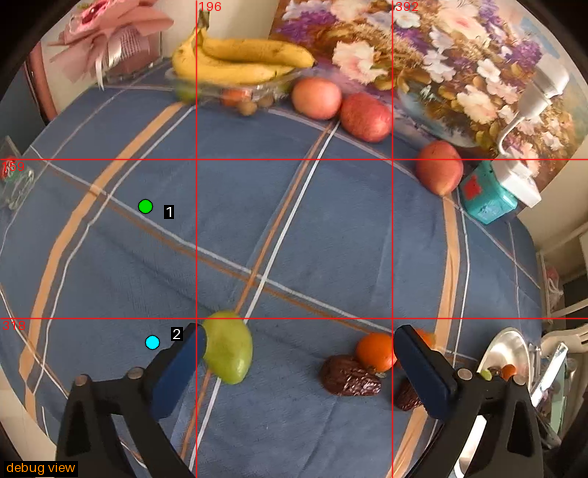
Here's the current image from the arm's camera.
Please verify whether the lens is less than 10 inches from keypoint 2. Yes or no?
yes
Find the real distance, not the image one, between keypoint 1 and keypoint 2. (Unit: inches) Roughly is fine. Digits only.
5
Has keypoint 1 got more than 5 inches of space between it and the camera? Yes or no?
yes
